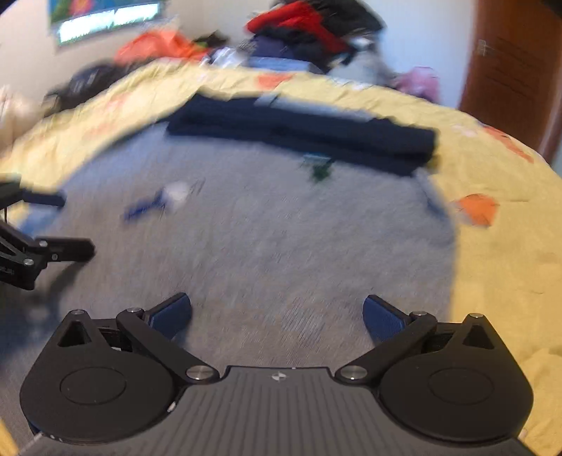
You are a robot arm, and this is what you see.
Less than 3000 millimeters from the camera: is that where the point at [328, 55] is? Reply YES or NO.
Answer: YES
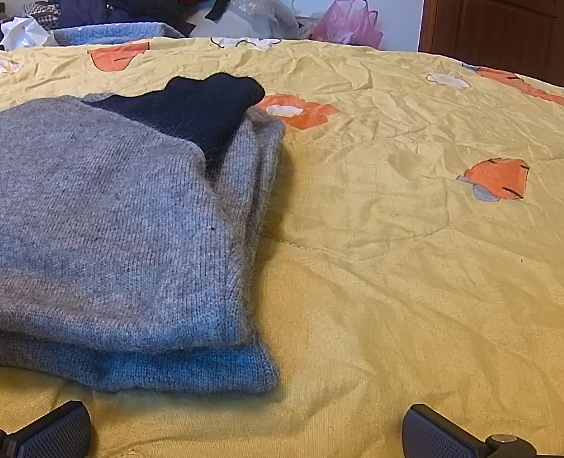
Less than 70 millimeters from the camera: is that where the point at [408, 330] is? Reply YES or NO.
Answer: NO
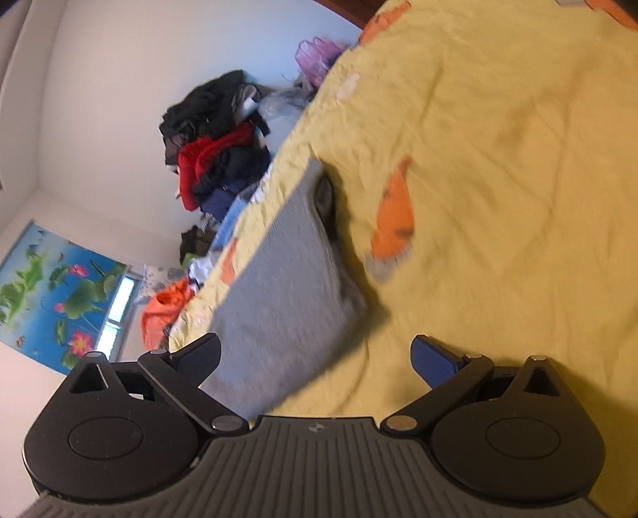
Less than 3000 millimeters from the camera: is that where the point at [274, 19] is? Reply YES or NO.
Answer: YES
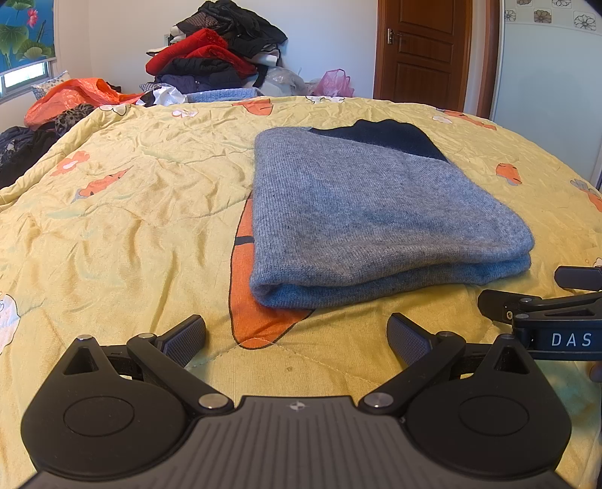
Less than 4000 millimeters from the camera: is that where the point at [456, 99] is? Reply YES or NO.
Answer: YES
